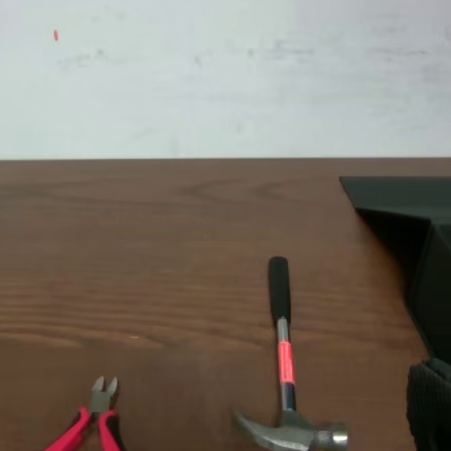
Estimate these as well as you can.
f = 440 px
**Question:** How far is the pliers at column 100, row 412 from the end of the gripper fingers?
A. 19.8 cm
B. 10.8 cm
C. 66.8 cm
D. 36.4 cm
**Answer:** A

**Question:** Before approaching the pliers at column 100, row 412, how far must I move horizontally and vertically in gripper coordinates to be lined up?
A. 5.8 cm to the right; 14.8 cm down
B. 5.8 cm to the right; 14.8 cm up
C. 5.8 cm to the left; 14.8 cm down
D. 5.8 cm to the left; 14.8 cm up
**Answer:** C

